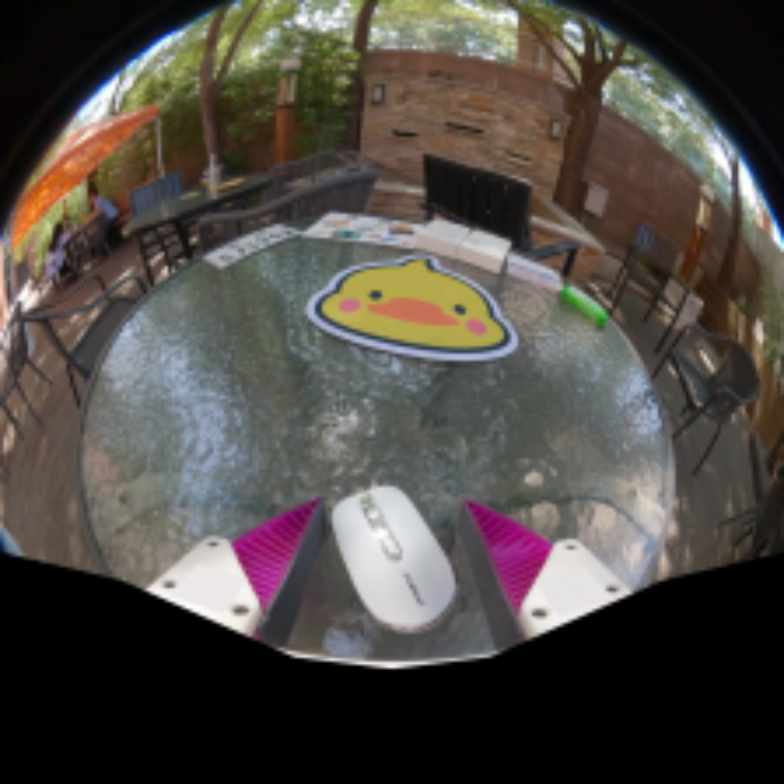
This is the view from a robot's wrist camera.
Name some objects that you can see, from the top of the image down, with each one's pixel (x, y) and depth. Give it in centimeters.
- black metal chair: [313, 169]; 180.0 cm
- black metal chair: [351, 190]; 75.6 cm
- black metal chair: [463, 194]; 88.5 cm
- white box: [439, 236]; 46.8 cm
- white box: [484, 250]; 45.3 cm
- green marker: [568, 295]; 42.4 cm
- yellow duck mouse pad: [411, 306]; 35.9 cm
- white box: [572, 582]; 7.1 cm
- white box: [211, 582]; 6.9 cm

